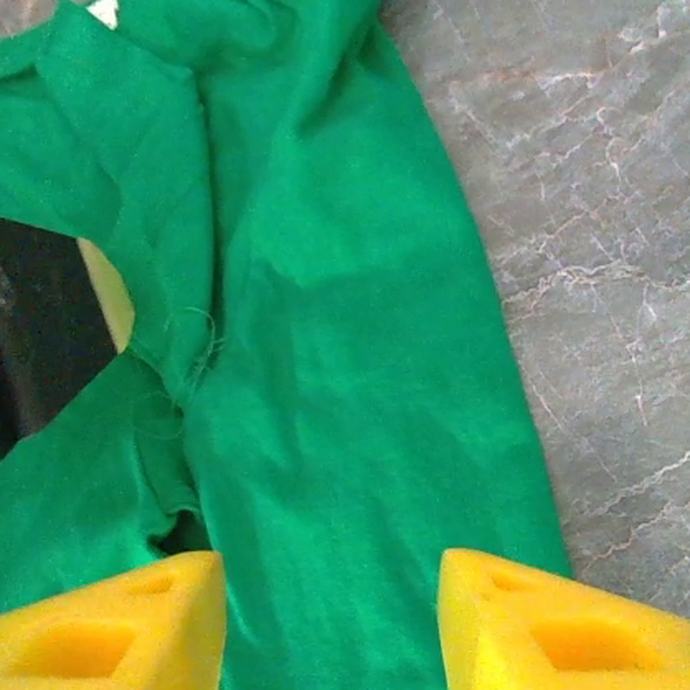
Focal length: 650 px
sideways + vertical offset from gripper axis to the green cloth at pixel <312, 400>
left: 6 mm, down: 39 mm
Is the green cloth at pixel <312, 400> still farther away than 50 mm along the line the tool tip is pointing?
yes
